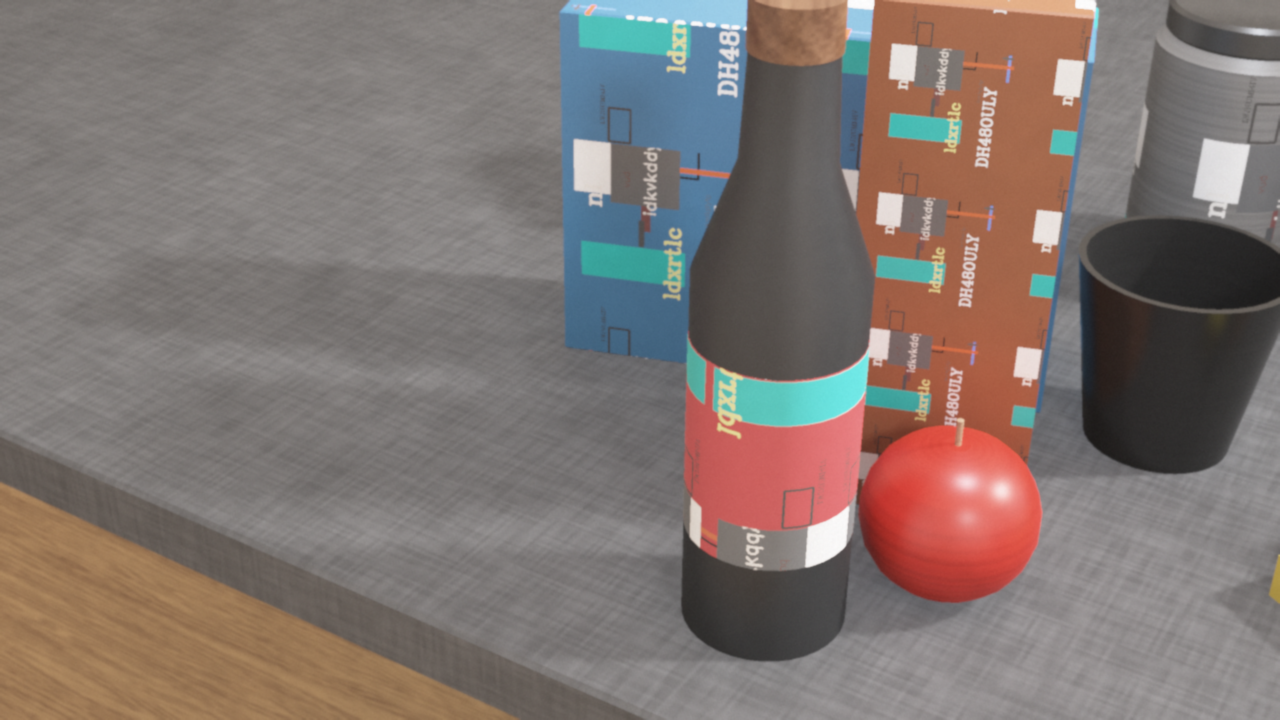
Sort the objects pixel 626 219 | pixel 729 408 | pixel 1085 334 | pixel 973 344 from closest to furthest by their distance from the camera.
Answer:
1. pixel 729 408
2. pixel 973 344
3. pixel 1085 334
4. pixel 626 219

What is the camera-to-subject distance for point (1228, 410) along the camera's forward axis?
0.674 m

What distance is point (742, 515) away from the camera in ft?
1.835

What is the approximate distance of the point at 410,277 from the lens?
0.835 m

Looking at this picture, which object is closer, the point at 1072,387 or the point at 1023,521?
the point at 1023,521

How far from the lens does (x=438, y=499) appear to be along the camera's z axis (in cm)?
67.2

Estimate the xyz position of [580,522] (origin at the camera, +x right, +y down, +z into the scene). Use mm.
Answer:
(-23, 64, 659)

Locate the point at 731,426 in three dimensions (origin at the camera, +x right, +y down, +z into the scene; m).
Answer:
(0.030, 0.022, 0.544)

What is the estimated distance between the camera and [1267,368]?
765 mm

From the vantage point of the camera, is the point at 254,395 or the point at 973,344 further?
the point at 254,395

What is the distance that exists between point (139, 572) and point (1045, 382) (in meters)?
1.280

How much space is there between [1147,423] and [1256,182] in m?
0.180

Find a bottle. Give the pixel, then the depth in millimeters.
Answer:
(777,356), 526 millimeters

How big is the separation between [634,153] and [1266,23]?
0.300 m

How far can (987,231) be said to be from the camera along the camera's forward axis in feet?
1.963

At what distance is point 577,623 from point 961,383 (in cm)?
16.9

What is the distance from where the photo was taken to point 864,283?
1.740ft

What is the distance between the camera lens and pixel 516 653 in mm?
592
